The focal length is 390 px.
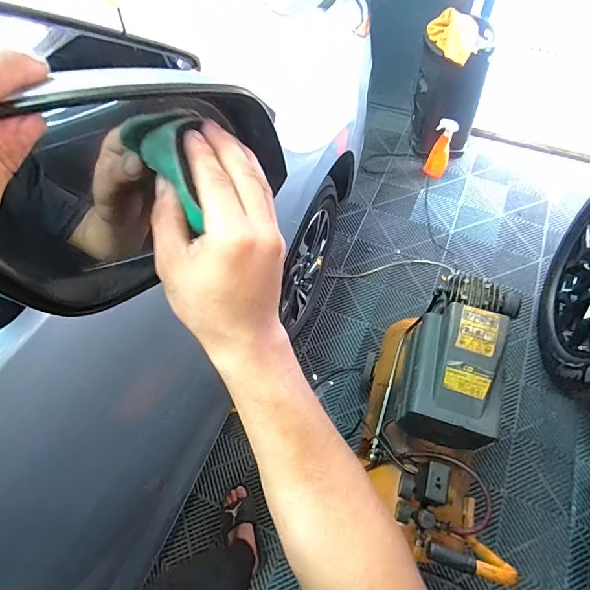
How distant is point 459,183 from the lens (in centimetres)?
181.1

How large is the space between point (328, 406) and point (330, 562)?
3.640 ft

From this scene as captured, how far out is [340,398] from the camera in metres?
1.363

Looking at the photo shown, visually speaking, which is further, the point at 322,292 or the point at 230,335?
the point at 322,292

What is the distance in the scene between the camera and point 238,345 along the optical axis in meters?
0.259

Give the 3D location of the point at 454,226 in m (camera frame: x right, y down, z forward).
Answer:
(0.705, -0.300, 1.697)

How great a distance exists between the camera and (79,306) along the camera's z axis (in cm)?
30.3

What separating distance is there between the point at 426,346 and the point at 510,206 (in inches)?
47.76

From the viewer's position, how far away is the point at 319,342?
1.489 metres

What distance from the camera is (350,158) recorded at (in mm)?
1200

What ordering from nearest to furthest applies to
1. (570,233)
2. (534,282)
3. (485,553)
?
(485,553) < (570,233) < (534,282)

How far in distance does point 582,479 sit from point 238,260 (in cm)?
144.0

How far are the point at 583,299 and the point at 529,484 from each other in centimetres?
61.0

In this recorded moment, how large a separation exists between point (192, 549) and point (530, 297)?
1.426m

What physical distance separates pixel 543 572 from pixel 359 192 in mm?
1507

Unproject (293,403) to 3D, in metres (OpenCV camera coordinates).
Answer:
(-0.001, 0.076, 0.273)

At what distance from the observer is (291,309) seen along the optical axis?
128.7 centimetres

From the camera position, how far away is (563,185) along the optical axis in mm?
1834

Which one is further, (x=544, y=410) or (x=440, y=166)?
(x=440, y=166)

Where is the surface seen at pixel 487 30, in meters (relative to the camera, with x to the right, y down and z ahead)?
(0.810, -1.114, 1.608)

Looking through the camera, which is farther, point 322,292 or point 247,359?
point 322,292

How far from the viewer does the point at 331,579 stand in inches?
10.35

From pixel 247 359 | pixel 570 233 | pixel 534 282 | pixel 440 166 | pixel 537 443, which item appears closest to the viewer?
pixel 247 359
